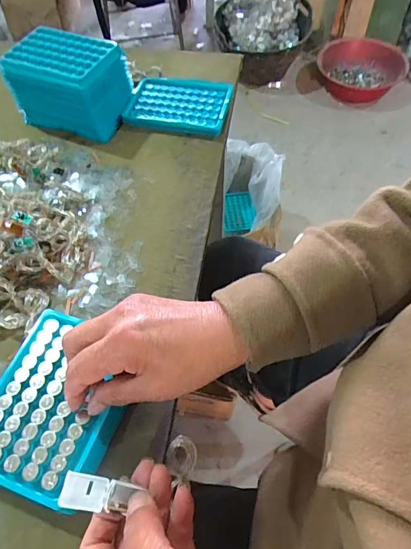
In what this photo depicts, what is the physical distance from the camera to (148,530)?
0.219 m

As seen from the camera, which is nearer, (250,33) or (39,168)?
(39,168)

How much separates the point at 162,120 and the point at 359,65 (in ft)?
5.428

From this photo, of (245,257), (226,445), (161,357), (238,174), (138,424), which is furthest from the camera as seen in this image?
(238,174)

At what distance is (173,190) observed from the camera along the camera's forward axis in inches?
18.35

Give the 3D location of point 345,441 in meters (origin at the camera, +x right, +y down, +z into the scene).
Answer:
(0.079, 0.095, 0.223)

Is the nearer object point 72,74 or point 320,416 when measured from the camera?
point 320,416

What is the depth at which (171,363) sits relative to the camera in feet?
0.853

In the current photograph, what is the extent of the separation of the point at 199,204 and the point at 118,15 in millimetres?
1891

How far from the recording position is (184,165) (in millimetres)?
490

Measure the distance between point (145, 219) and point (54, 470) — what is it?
0.266 meters

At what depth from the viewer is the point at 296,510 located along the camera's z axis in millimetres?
350

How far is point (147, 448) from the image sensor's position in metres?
0.313

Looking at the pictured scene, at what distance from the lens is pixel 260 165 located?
1087 millimetres

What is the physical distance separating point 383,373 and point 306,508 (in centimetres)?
16.5

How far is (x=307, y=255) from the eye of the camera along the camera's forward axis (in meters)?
0.287

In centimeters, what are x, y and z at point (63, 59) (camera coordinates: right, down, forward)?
(-16.8, -25.3, 47.3)

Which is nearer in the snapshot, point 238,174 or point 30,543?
point 30,543

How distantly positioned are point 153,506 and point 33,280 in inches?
9.99

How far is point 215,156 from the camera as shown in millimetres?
505

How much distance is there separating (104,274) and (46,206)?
11.2cm

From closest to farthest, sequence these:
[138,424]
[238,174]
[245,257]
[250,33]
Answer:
[138,424] → [245,257] → [238,174] → [250,33]

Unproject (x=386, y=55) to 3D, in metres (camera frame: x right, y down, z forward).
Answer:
(0.810, -0.980, 1.832)
